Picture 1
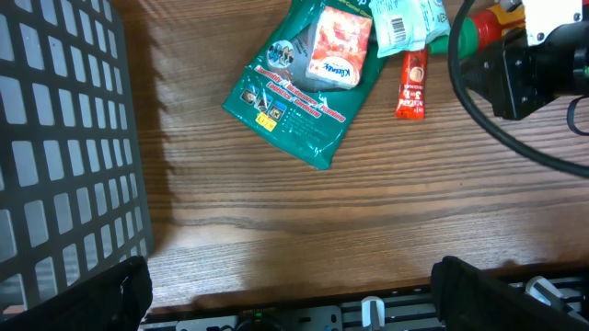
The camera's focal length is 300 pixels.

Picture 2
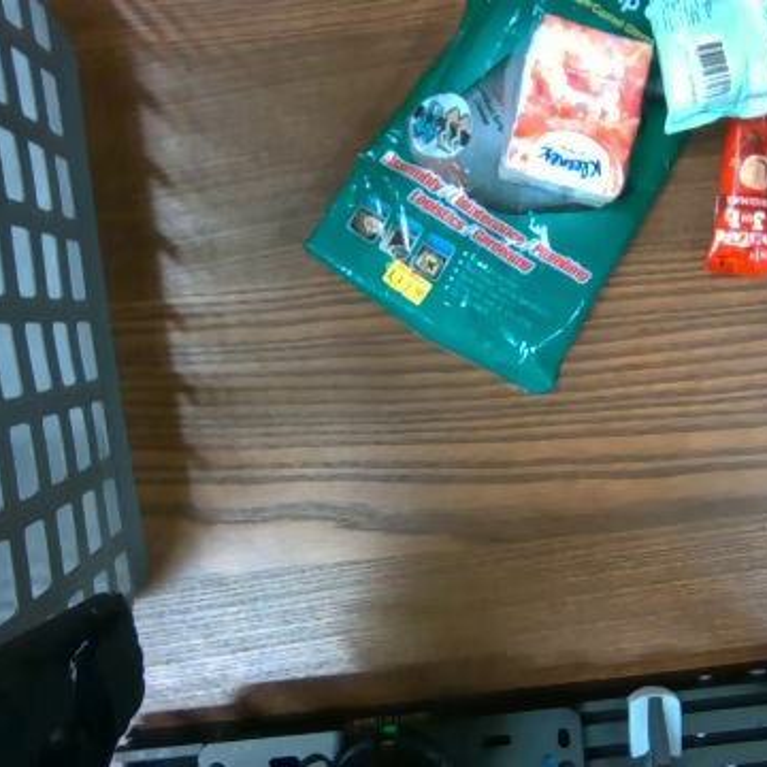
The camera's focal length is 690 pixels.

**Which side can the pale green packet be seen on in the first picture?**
right

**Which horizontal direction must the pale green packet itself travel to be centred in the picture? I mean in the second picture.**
left

